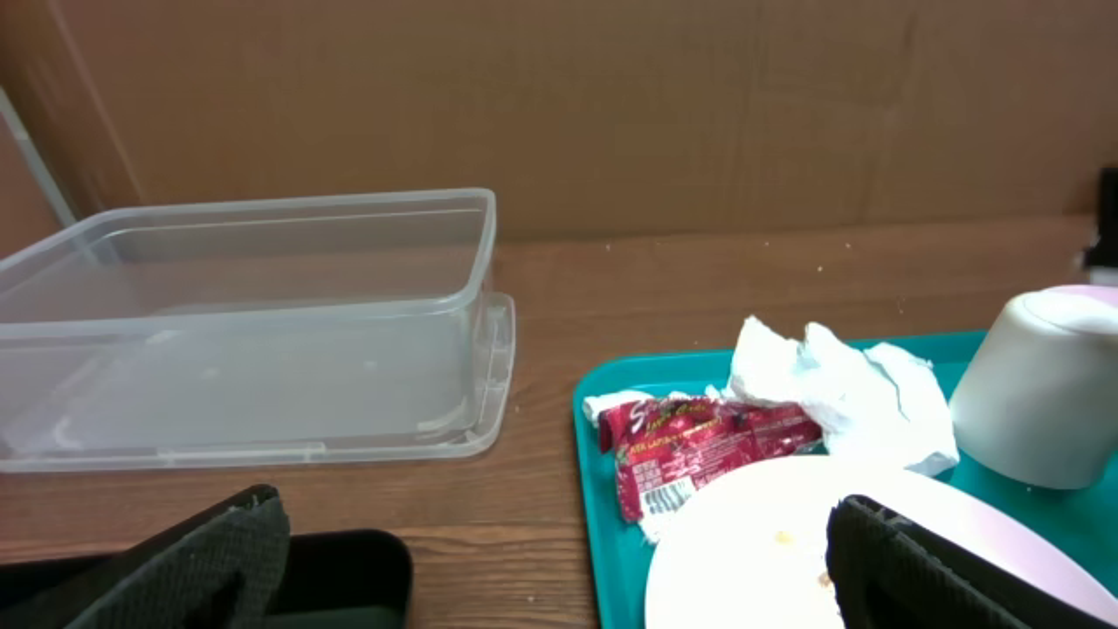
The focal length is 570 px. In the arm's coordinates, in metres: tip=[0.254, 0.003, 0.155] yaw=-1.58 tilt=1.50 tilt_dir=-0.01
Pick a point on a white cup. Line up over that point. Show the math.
White cup: pixel (1035, 400)
Spot straight below the gripper: below the image
Gap right in the image ≈ 0.234 m
Gap up in the image ≈ 0.157 m
Image right, in the arm's axes = (cos(yaw), sin(yaw)) = (cos(-1.58), sin(-1.58)) = (-0.009, -1.000)
Image up, in the arm's axes = (-sin(yaw), cos(yaw)) = (1.000, -0.009)
Move = gap right × image right + gap up × image up = 0.234 × (-0.009, -1.000) + 0.157 × (1.000, -0.009) = (0.155, -0.235) m
New position = tip + move = (0.254, 0.003) + (0.155, -0.235) = (0.409, -0.232) m
Distance to move = √(0.155² + (-0.235)²) = 0.282 m
Lined up before moving (within 0.02 m)? 0.282 ≥ 0.02, so no
